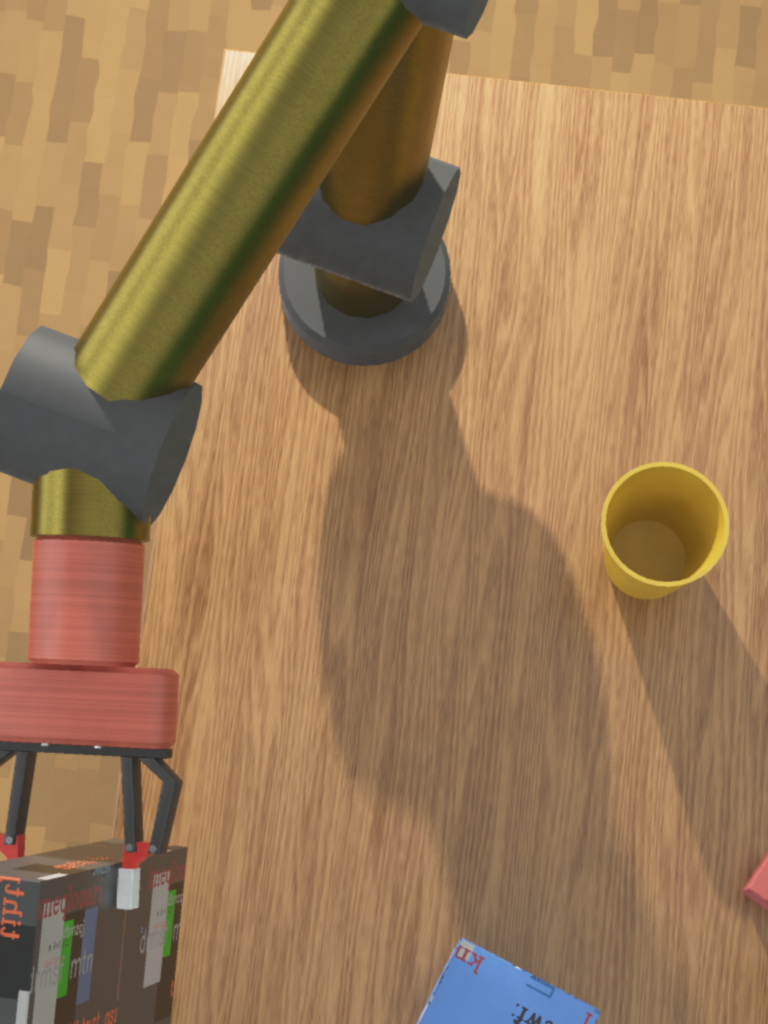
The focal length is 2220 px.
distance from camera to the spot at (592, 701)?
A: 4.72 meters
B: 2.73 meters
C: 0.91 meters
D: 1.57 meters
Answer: D: 1.57 meters
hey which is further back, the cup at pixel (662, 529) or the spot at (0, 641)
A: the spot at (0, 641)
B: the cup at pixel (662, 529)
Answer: A: the spot at (0, 641)
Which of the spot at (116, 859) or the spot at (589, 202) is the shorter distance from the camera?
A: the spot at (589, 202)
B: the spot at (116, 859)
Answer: B: the spot at (116, 859)
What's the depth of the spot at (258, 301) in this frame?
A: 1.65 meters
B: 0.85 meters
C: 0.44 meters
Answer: A: 1.65 meters
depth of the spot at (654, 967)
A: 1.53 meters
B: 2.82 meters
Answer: A: 1.53 meters
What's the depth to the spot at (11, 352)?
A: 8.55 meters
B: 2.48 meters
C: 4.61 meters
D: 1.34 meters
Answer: B: 2.48 meters
